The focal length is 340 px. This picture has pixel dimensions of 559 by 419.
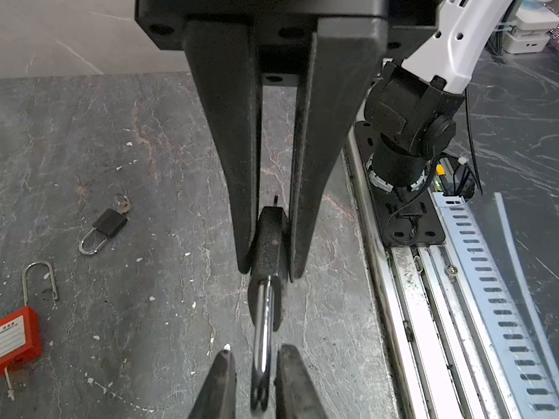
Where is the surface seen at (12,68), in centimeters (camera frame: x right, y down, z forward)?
(-56.0, -27.7, 64.2)

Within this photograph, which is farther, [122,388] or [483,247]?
[483,247]

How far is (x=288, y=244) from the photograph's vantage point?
0.121 meters

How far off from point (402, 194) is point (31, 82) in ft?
2.226

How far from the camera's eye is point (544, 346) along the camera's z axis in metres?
0.345

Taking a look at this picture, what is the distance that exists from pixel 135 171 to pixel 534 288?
49.7 centimetres

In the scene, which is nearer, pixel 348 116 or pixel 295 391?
pixel 295 391

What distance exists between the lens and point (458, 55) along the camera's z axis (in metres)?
0.309

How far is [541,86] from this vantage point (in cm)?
56.7

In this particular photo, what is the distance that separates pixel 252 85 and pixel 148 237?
352 mm

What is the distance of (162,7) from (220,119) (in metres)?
0.033

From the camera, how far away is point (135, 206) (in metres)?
0.432

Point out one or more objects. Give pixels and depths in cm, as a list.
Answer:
- small black padlock [109,224]: 40.4 cm

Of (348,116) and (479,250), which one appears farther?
(479,250)

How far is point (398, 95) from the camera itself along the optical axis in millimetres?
340

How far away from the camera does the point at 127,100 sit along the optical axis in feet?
1.832

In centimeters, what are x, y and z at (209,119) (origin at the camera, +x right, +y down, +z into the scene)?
(-2.1, -2.6, 9.9)

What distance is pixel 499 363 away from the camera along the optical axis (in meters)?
0.336
